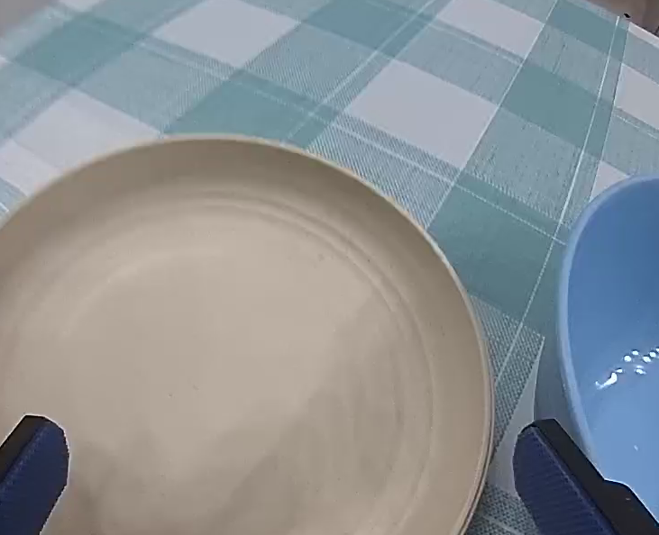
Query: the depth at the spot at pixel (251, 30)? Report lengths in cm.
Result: Depth: 35.4 cm.
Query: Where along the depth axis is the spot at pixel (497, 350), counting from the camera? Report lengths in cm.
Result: 23.5 cm or so.
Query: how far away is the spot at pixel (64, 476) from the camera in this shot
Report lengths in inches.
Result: I'd estimate 4.1 in.
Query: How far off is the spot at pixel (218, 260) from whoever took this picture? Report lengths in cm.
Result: Approximately 23.4 cm.
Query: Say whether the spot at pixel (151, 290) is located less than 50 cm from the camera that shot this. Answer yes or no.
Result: yes
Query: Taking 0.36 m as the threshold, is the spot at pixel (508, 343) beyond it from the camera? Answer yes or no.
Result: no
